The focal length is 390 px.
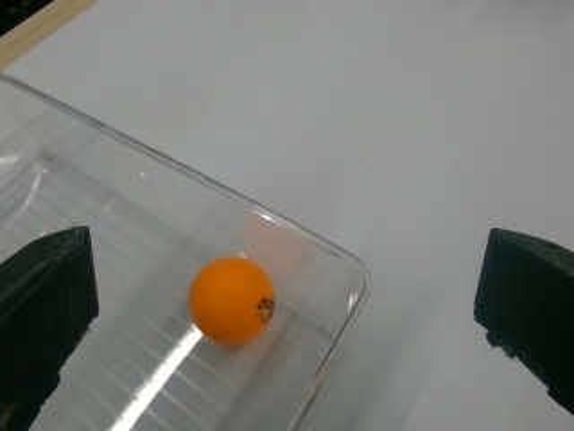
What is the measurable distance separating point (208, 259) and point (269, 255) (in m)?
0.035

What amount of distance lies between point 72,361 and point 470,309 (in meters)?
0.202

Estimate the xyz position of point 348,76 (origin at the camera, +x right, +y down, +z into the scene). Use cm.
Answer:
(4.6, -10.5, 29.9)

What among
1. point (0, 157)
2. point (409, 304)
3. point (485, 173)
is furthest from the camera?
point (0, 157)

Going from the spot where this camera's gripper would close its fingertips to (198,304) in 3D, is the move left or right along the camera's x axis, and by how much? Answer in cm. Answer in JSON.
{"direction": "left", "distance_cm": 3.8}

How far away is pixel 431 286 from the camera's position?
0.678 ft

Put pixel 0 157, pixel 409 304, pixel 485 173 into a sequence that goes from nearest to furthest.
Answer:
pixel 409 304
pixel 485 173
pixel 0 157

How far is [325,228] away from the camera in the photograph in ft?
0.744

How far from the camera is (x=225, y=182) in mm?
248

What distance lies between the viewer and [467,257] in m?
0.215

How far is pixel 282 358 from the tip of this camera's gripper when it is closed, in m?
0.098

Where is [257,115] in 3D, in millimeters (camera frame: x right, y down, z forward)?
(-22, -72, 280)

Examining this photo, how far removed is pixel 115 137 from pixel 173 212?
7.4cm

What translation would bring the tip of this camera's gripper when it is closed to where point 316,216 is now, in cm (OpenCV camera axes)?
(1.7, -0.6, 11.9)

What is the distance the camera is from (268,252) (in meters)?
0.219

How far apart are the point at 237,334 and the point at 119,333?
0.074 meters

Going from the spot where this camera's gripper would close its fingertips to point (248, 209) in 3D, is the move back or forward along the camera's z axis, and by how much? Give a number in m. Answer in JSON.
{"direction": "forward", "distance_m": 0.033}

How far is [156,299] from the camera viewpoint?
0.676ft

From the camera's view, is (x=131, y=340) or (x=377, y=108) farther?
(x=377, y=108)

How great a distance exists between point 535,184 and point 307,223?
0.440ft

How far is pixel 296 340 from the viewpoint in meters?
0.193

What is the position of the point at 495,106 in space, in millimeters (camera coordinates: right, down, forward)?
(139, -73, 274)

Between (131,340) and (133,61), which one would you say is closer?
(131,340)

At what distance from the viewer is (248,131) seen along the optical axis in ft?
0.892

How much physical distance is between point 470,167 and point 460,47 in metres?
0.119

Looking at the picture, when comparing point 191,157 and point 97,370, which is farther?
point 191,157

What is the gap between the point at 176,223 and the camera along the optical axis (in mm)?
232
